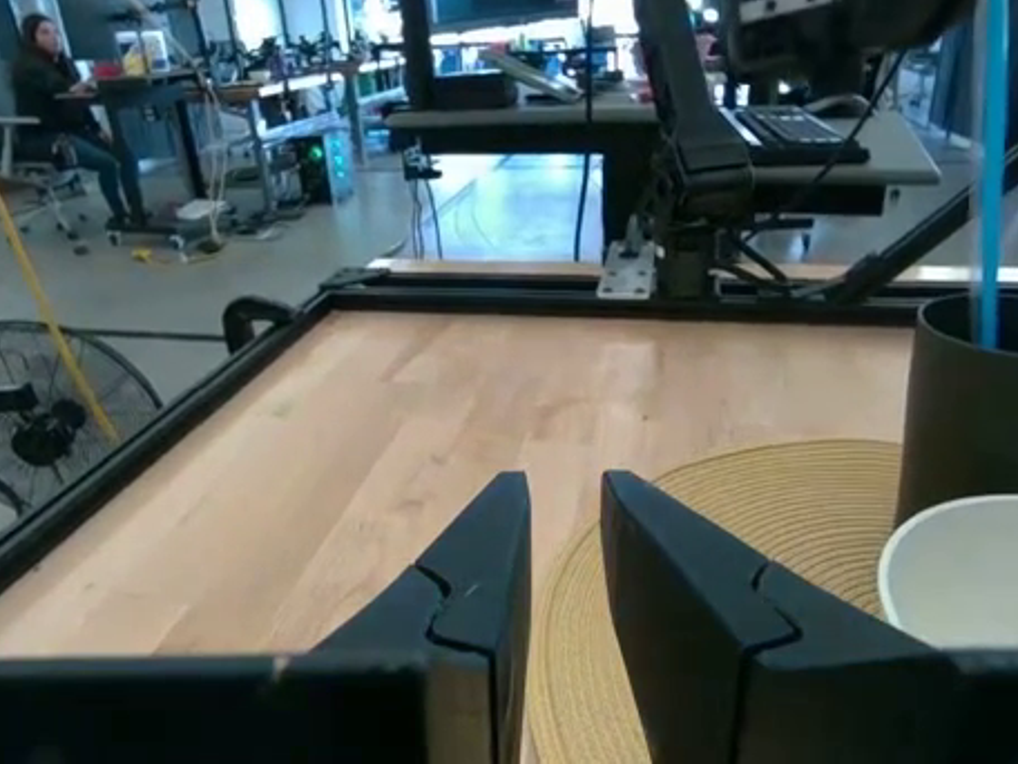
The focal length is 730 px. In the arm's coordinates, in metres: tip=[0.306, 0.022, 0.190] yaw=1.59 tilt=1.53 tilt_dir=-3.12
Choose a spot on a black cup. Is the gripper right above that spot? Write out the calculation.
Black cup: pixel (1005, 403)
Going straight down, the gripper lands: below the picture
Gap right in the picture ≈ 0.201 m
Gap up in the picture ≈ 0.178 m
Picture right, in the arm's axes = (cos(yaw), sin(yaw)) = (cos(1.59), sin(1.59)) = (-0.019, 1.000)
Picture up, in the arm's axes = (-sin(yaw), cos(yaw)) = (-1.000, -0.019)
Move = gap right × picture right + gap up × picture up = 0.201 × (-0.019, 1.000) + 0.178 × (-1.000, -0.019) = (-0.182, 0.198) m
New position = tip + move = (0.306, 0.022) + (-0.182, 0.198) = (0.124, 0.220) m
Distance to move = √((-0.182)² + 0.198²) = 0.269 m
Lined up (within 0.02 m)? 0.269 ≥ 0.02, so no
